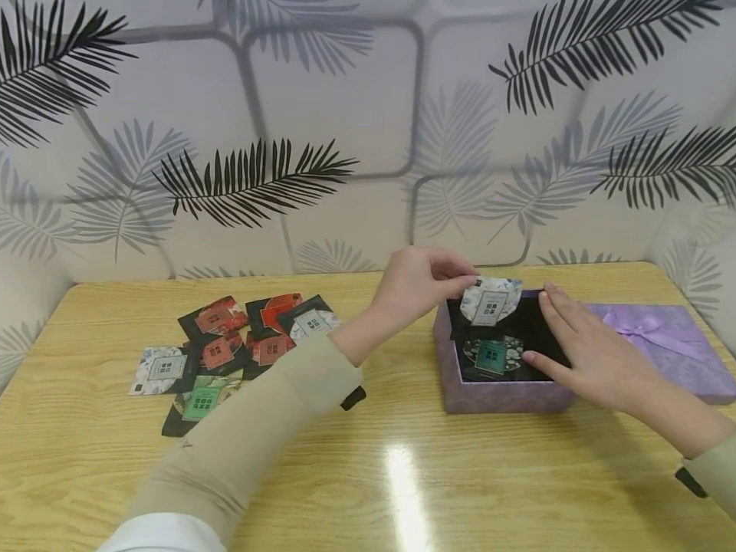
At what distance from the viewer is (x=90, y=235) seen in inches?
23.11

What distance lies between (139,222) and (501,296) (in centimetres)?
52.2

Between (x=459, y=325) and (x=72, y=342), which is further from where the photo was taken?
(x=72, y=342)

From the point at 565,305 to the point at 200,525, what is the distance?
0.446 meters

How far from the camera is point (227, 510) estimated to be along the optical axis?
1.005 feet

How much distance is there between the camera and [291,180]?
0.545 m

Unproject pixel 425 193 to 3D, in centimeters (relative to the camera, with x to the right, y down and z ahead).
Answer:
(8.3, -13.2, 57.3)

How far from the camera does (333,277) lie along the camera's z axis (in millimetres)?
671

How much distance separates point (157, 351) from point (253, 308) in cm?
15.1

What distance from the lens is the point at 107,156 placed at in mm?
493

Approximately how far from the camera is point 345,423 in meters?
0.496

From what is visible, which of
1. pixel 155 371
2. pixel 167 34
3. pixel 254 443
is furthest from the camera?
pixel 155 371

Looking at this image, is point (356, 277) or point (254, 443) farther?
point (356, 277)

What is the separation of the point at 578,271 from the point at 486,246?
0.548 feet

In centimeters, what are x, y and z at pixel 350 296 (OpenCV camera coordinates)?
(-2.8, 3.6, 62.8)

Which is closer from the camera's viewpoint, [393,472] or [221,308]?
[393,472]

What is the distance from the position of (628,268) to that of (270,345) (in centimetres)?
60.0

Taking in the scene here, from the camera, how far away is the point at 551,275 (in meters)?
0.670

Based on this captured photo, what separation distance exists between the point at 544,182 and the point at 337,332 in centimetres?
39.6

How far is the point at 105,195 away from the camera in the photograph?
0.537 meters

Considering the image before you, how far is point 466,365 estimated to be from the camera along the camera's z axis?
0.547 metres

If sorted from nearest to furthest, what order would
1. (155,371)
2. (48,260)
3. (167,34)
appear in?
(167,34)
(155,371)
(48,260)

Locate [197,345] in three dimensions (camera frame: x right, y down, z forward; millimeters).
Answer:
(-248, 112, 568)
